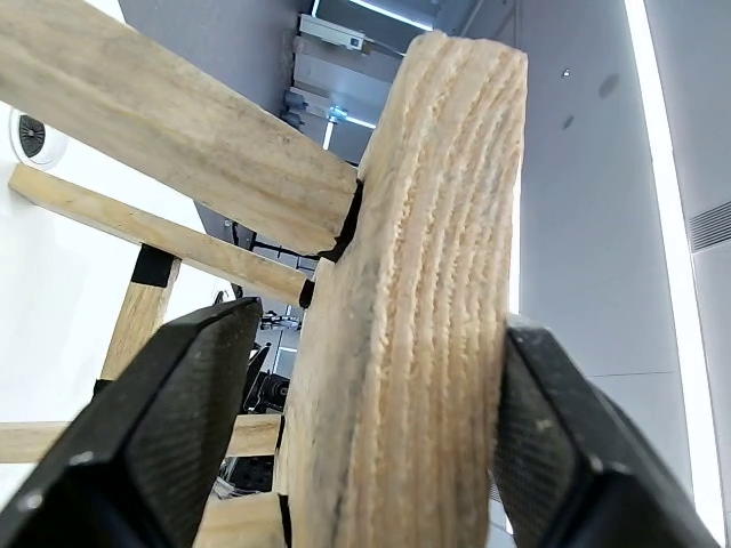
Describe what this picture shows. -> A black gripper holds the end of a grooved piece of light wood joined to other wooden bars, with a grey ceiling and bright strip lights in the background.
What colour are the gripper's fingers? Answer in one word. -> Black
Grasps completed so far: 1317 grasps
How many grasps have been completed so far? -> 1317 grasps have been completed so far.
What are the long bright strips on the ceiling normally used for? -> They are used to light up the room.
Tell me how far into the scene the point at pixel (422, 287) sits, measured from the camera. (Unit: cm) -> roughly 6.6 centimeters
